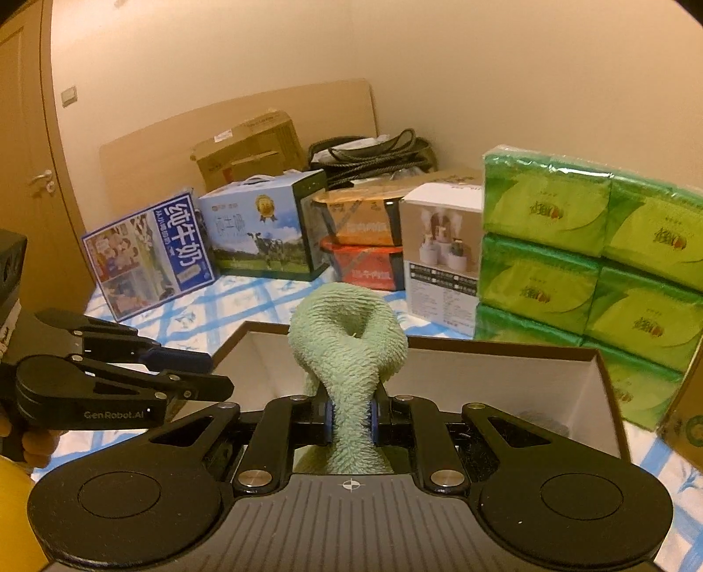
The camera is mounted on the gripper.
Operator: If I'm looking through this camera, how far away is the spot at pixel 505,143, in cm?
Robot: About 88.1cm.
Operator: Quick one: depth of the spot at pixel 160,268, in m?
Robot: It's roughly 0.663m from the lens.
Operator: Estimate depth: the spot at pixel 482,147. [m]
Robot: About 0.979m.
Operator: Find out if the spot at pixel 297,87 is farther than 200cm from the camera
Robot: No.
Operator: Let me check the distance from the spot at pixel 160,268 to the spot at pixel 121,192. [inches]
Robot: About 35.1in.
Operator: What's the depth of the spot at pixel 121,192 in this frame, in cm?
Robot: About 116.1cm.
